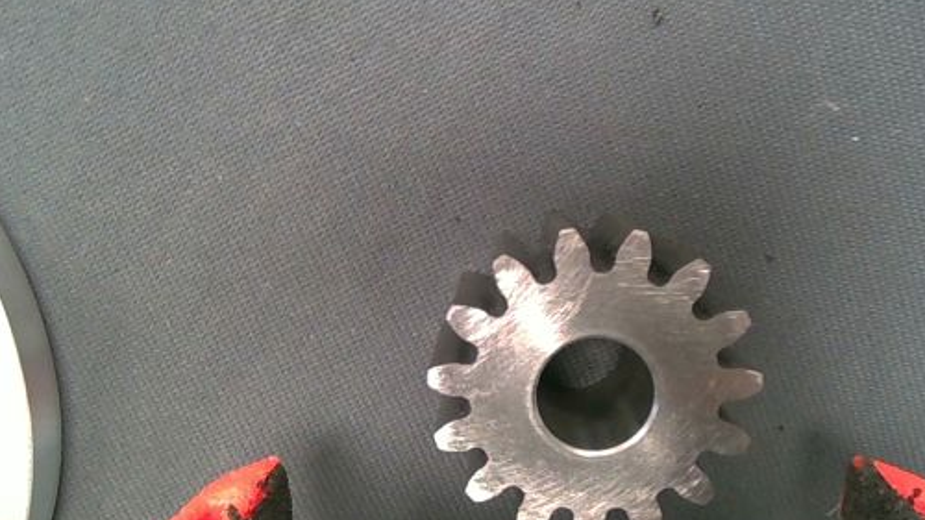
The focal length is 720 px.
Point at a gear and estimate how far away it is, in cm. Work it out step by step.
Position in the image: (592, 450)
Edge pixels: (566, 230), (616, 507)
Span in pixels = sqrt((616 - 566)^2 + (507 - 230)^2) = 281 px
True span: about 3.7 cm
Depth = focal length * true span / span in pixels = 720 * 3.7 / 281 = 9.5 cm
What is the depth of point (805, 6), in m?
0.102
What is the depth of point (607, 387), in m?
0.110
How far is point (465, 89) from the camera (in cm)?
10.4
